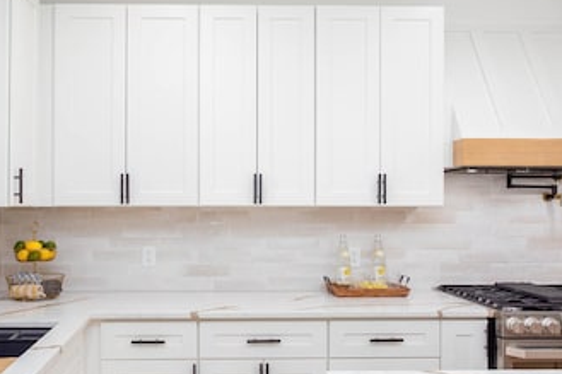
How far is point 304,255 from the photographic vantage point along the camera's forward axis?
3.35m

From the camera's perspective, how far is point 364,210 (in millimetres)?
3428

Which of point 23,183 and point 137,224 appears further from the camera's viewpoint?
point 137,224

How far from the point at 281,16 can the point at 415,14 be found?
0.70m

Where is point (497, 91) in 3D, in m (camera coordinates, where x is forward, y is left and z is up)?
(3.28, -1.17, 0.51)

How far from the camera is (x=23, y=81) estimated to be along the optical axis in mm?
2642

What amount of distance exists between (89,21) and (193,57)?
1.87 feet

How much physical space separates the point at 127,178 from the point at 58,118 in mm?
470

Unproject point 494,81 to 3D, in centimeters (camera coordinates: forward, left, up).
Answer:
(331, -116, 57)

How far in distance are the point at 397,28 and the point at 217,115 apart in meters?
1.04

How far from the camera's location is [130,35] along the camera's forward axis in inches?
116

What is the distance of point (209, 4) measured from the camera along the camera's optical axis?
3355 mm

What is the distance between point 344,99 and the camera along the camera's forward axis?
3.06m

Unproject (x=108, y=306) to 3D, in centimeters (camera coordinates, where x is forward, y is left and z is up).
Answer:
(269, 86, -59)

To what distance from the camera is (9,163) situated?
250 cm

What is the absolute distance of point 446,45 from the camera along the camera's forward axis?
11.1 ft

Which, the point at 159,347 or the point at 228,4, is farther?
the point at 228,4

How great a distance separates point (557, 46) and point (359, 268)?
66.0 inches

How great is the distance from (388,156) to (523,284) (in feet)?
3.87

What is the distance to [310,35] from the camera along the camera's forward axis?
306 centimetres

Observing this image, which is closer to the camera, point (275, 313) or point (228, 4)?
point (275, 313)
